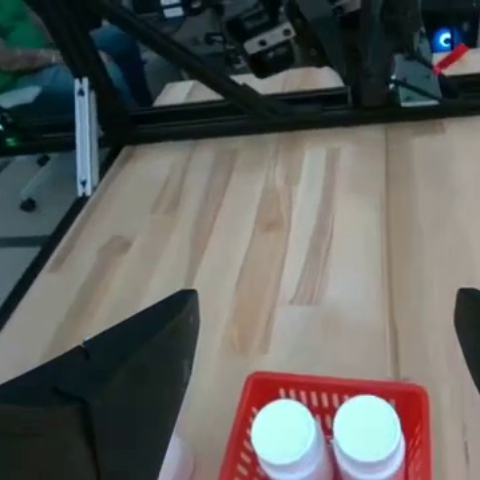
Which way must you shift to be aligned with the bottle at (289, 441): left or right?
left
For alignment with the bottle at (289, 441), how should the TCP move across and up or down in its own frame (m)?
left by 0.015 metres, then down by 0.129 metres
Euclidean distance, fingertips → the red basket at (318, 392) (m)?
about 0.181 metres
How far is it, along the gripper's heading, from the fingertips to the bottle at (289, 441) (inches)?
about 3.3 inches
